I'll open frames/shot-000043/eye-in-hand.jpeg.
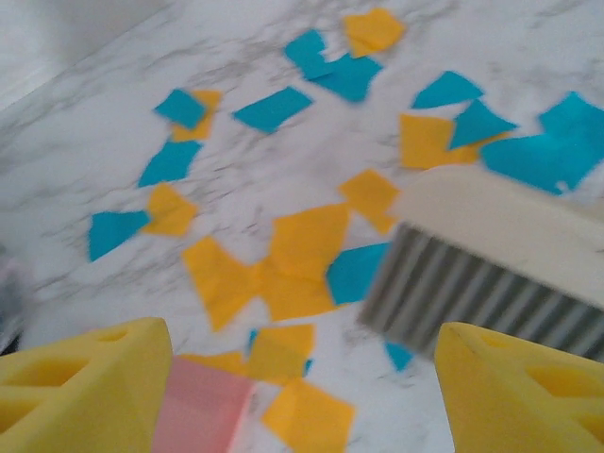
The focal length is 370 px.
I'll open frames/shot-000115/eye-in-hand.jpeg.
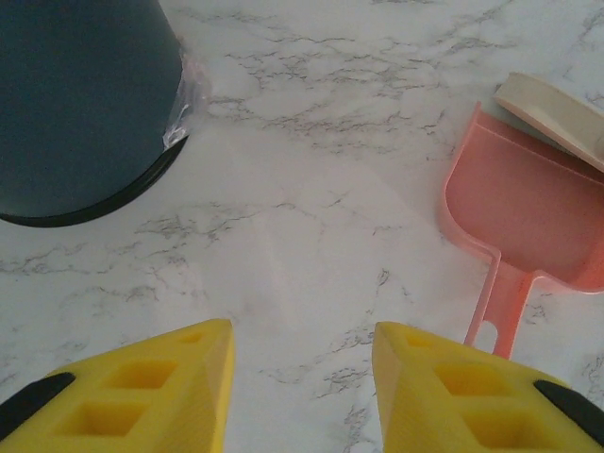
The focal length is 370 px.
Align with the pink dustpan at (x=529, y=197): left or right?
Right
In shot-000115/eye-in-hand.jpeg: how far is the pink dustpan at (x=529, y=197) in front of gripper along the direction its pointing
Around 0.206 metres
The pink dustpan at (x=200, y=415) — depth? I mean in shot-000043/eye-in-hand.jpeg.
Around 0.267 metres
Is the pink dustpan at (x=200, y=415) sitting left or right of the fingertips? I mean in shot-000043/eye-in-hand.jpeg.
Left
